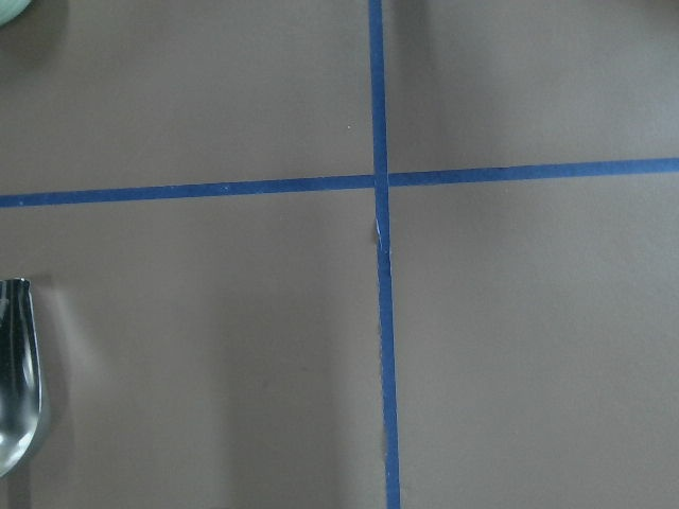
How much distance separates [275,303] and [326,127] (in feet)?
0.454

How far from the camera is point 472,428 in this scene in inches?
13.90

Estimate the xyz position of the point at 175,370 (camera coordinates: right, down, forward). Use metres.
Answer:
(-0.126, 0.090, 0.376)

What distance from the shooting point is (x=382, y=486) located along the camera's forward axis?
35.8 cm

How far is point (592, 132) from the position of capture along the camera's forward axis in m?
0.352

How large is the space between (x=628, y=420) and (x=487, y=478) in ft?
0.351

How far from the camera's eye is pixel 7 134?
0.395 m

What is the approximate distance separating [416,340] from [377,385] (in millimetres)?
44

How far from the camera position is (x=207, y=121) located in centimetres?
37.9

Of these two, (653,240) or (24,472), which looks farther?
(24,472)

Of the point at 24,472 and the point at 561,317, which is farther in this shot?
the point at 24,472

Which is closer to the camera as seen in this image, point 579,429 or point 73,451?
point 579,429

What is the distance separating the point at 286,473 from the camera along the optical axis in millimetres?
365

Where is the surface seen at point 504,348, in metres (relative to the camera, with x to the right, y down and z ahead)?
(0.118, 0.069, 0.353)

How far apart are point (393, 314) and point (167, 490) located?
218 mm

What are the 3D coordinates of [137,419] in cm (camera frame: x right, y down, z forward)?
(-15.6, 12.8, 37.7)

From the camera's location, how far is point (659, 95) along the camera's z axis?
34.8cm

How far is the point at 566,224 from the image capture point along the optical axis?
35.2cm

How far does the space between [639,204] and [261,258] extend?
27.6 cm

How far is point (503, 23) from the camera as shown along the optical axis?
0.360 metres

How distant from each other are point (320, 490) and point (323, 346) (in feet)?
0.348
